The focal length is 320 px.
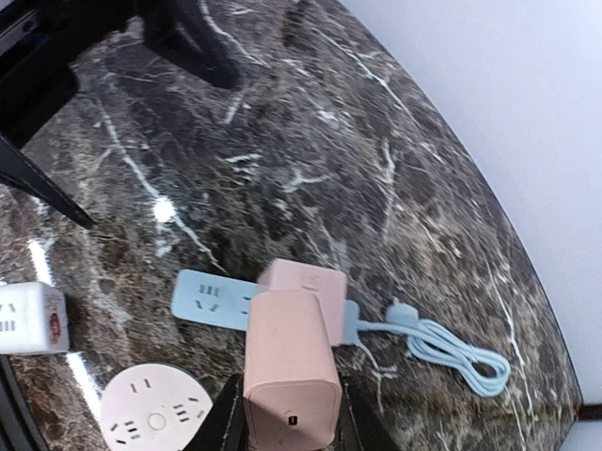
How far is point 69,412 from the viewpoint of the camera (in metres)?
0.21

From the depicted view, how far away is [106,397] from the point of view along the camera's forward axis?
8.12 inches

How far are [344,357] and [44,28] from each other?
35.1 centimetres

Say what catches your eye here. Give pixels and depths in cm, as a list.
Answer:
- blue power strip [202, 301]: 26.5 cm

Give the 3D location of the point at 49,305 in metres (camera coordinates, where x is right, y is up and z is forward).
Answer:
(-0.197, -0.064, 0.205)

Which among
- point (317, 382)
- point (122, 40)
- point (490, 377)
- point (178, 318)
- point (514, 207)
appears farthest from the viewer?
point (514, 207)

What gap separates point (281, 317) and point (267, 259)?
228 mm

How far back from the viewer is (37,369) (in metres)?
0.21

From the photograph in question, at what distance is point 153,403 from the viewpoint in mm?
218

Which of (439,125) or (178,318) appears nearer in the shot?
(178,318)

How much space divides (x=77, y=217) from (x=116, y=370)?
201 millimetres

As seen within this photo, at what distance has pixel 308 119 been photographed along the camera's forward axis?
0.41 metres

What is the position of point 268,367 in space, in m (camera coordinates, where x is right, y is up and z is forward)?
(-0.006, -0.037, 0.080)

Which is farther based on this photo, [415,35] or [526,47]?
[415,35]

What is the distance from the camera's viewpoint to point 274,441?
0.276 ft

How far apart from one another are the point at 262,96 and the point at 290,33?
0.581ft

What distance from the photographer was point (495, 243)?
446 mm

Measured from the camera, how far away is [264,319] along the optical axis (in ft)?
0.32
